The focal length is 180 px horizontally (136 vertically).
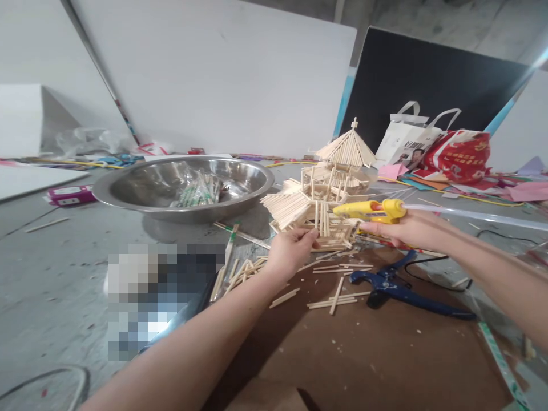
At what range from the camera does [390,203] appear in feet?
0.596

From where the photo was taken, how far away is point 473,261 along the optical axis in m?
0.145

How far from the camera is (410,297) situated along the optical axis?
252 millimetres

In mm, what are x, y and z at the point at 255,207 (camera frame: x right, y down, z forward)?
(-43, 7, 497)

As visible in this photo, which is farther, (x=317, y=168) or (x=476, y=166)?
(x=476, y=166)

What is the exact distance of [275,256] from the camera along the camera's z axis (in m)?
0.247

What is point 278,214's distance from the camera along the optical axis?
0.334 metres

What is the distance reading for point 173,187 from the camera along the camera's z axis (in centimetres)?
49.0

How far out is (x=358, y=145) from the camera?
1.346 ft

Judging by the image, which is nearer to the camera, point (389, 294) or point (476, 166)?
point (389, 294)

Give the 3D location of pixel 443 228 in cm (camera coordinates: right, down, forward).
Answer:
(18.4, 3.4, 16.2)

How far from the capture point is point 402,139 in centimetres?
65.8

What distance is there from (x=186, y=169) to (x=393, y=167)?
749 millimetres

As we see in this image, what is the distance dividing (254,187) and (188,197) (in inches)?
5.98

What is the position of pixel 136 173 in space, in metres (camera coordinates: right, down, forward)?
(-0.263, -0.087, 0.431)

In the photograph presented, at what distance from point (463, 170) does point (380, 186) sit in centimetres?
41.1

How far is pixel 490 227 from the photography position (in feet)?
1.336

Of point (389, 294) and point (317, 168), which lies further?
point (317, 168)

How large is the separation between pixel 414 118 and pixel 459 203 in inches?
21.20

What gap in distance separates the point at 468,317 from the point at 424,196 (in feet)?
1.697

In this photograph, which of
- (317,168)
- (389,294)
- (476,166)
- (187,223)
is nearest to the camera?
(389,294)

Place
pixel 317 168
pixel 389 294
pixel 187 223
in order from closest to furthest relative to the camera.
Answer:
1. pixel 389 294
2. pixel 187 223
3. pixel 317 168

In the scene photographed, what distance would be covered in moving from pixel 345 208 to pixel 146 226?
1.371 ft
